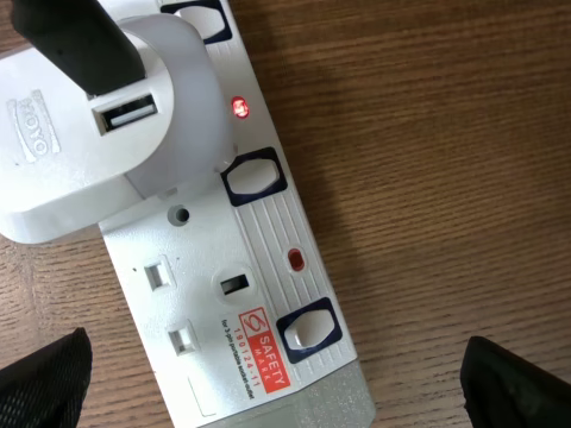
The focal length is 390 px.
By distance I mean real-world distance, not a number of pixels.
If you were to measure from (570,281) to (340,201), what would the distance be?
0.096 m

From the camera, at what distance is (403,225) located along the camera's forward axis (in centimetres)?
15.0

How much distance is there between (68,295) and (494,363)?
0.143m

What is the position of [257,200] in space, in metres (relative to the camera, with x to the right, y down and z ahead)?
(-0.009, -0.004, 0.125)

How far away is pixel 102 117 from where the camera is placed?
89 mm

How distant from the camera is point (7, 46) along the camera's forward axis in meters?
0.145

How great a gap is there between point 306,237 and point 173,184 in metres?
0.049

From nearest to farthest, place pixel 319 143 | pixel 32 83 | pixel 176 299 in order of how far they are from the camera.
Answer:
pixel 32 83
pixel 176 299
pixel 319 143

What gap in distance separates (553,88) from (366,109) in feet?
0.244

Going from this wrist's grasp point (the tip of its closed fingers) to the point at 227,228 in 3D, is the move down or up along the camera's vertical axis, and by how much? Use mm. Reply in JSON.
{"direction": "up", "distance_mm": 30}

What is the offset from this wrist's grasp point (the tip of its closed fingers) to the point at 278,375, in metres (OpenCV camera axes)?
(0.000, 0.017, 0.029)

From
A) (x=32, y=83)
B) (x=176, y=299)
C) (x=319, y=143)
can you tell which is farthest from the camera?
(x=319, y=143)

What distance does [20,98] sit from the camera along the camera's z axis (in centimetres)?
8.6

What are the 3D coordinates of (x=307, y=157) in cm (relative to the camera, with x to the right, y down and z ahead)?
(0.8, -2.2, 14.9)

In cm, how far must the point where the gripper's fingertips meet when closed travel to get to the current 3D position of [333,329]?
3.7

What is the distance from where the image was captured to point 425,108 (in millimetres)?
150

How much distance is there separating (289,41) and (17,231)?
11.3cm

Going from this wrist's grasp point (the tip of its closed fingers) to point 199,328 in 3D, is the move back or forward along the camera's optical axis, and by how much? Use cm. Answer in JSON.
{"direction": "forward", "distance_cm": 2.8}

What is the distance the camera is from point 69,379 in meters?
0.085

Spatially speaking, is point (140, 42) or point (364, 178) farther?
point (364, 178)

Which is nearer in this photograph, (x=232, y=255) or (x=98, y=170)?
(x=98, y=170)

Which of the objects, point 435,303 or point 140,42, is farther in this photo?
point 435,303

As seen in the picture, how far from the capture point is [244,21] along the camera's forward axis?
0.148 metres

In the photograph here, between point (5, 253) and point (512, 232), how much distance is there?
0.197 meters

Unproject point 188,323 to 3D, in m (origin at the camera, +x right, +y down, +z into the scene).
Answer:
(-0.031, 0.035, 0.123)

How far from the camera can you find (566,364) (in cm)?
15.2

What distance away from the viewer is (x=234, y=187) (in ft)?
0.406
